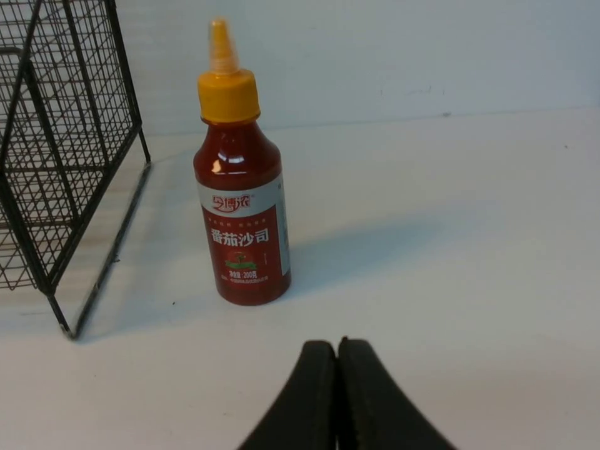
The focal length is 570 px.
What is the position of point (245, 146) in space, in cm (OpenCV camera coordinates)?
(-2.8, -4.1, 29.9)

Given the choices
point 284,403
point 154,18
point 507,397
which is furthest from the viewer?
point 154,18

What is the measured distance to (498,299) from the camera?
34.2 cm

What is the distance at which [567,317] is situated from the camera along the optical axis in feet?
1.07

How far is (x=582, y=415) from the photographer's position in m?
0.28

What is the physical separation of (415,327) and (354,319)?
0.04 m

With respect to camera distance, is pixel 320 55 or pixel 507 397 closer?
pixel 507 397

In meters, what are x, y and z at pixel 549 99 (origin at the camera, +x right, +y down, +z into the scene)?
(0.251, -0.126, 0.571)

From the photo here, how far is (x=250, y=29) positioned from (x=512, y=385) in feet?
1.25

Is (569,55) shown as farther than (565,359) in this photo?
Yes

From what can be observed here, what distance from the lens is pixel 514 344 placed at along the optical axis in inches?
12.38

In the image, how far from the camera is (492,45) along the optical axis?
53.5cm

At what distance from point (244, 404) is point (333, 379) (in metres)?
0.21

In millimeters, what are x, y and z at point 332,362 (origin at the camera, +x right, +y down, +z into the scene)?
(6, 26, 106)

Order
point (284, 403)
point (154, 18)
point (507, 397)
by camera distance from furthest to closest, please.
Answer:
point (154, 18), point (507, 397), point (284, 403)

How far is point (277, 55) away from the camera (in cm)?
53.5

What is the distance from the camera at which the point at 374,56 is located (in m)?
0.54

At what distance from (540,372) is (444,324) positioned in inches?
2.23

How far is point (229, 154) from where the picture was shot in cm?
29.9

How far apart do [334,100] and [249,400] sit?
34.9 centimetres

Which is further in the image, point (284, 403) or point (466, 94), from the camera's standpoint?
point (466, 94)

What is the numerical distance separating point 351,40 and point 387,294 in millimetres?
280

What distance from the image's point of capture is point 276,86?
554 mm
